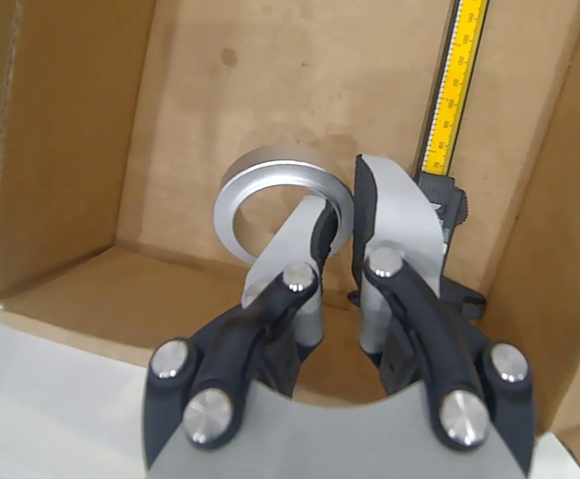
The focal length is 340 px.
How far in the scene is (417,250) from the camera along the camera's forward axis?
9.1 centimetres

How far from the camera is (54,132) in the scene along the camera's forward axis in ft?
0.43

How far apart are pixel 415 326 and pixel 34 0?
14.6 centimetres

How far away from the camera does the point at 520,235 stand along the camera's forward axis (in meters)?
0.15

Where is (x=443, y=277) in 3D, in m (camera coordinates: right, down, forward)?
(0.080, 0.020, 0.171)

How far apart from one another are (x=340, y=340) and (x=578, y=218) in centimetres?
11.5

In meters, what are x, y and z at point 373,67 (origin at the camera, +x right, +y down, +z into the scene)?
(0.039, -0.081, 0.146)

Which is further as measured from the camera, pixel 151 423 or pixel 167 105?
pixel 167 105

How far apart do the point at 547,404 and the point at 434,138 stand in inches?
4.64

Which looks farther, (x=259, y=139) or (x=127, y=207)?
(x=127, y=207)

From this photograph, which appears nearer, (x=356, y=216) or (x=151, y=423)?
(x=151, y=423)

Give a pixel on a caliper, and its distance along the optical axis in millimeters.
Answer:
(466, 44), 132 millimeters

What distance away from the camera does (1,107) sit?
15.4 cm

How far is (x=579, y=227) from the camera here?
0.387ft

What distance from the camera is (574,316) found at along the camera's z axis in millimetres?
115

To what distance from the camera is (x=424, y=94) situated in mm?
146

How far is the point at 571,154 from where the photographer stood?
4.95 inches

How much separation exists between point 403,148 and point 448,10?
0.07m

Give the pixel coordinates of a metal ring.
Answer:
(230, 205)
